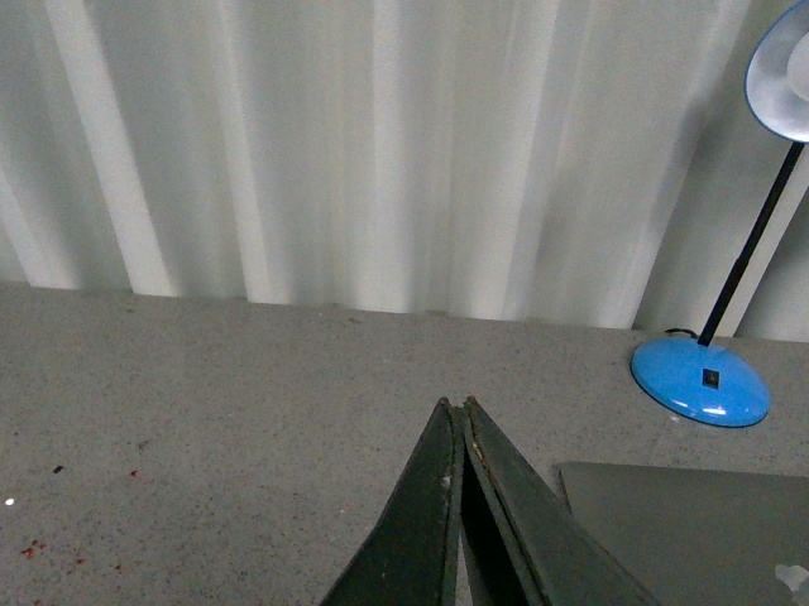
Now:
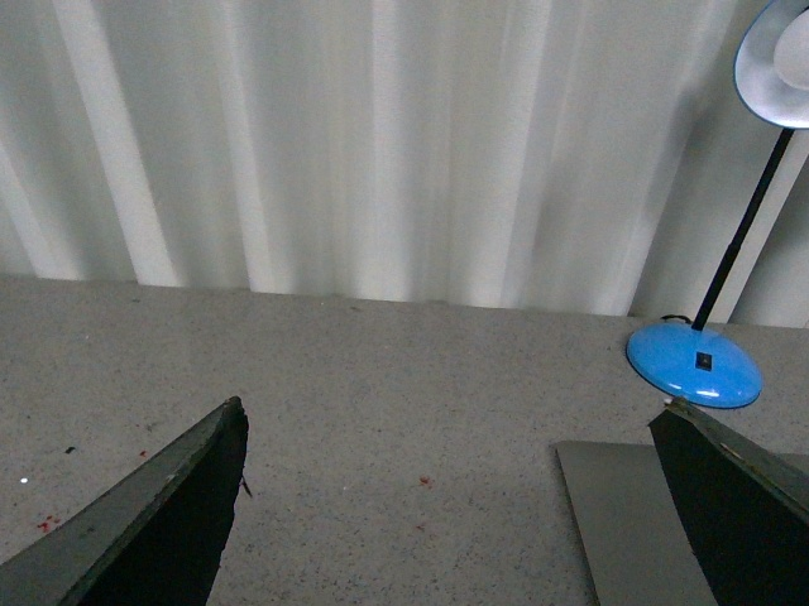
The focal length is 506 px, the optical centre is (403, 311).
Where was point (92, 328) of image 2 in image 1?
[85, 340]
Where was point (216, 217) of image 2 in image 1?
[213, 226]
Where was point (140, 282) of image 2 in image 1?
[135, 291]
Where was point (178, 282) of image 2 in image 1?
[174, 291]
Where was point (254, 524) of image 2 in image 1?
[248, 550]
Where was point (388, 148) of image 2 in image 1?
[389, 157]
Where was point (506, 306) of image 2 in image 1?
[508, 318]
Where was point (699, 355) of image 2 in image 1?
[706, 372]
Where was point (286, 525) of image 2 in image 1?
[280, 551]
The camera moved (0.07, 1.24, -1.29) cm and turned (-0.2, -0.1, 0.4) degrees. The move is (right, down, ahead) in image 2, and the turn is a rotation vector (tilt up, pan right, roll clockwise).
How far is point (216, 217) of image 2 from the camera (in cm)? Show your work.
Match in image 1: (213, 226)
Lens distortion: small
Without the rotation = (213, 226) rotated by (0.2, 0.1, -0.4) degrees = (213, 226)
Shift in y = 226 - 217 = 9 px, too small to triangulate
Depth ≈ 62.7 cm
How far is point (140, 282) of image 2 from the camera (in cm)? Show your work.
Match in image 1: (135, 291)
Lens distortion: small
Without the rotation = (135, 291) rotated by (0.2, 0.1, -0.4) degrees = (136, 291)
Shift in y = 291 - 282 = 9 px, too small to triangulate
Depth ≈ 66.2 cm
